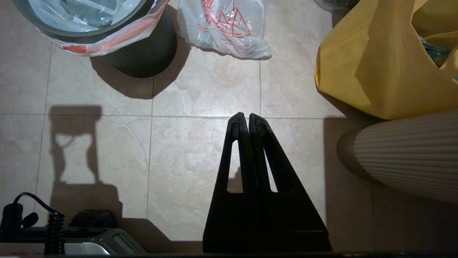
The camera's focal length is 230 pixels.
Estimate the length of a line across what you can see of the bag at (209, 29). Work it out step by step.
Actual size ≈ 24.2 cm
Endpoints: (178, 29), (264, 29)
Size in pixels = 264 - 178 = 86 px
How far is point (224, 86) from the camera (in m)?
0.65
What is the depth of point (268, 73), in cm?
65.6
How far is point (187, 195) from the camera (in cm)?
62.3
